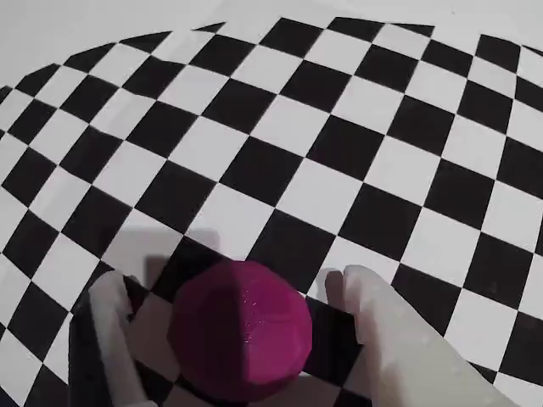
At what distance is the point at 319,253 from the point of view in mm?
132

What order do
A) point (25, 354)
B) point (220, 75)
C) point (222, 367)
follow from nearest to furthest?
point (222, 367), point (25, 354), point (220, 75)

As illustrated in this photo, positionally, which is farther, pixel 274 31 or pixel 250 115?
pixel 274 31

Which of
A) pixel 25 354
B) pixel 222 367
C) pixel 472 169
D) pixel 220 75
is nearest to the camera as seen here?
pixel 222 367

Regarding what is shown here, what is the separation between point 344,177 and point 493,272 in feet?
0.181

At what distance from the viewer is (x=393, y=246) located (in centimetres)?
13.3

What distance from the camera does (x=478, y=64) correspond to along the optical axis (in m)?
0.170

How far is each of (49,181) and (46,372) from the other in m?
0.069

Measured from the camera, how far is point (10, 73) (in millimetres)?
176

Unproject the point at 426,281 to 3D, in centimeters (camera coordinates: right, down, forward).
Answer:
(3.5, 2.3, 12.7)

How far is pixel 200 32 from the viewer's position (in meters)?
0.180

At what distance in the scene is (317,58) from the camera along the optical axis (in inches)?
6.70

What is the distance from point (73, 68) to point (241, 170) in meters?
0.099

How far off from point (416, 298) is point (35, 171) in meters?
0.140

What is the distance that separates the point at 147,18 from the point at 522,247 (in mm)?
181

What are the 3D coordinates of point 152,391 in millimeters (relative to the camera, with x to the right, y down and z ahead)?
(-42, 53, 112)

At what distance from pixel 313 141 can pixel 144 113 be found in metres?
0.063

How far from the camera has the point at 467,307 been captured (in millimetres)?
123

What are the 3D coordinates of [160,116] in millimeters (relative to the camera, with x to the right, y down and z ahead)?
(-51, -30, 157)

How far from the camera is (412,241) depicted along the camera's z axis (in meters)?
0.134

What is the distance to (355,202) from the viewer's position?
0.140 m

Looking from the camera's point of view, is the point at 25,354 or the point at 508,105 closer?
the point at 25,354

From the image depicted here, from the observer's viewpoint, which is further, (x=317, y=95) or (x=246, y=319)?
(x=317, y=95)
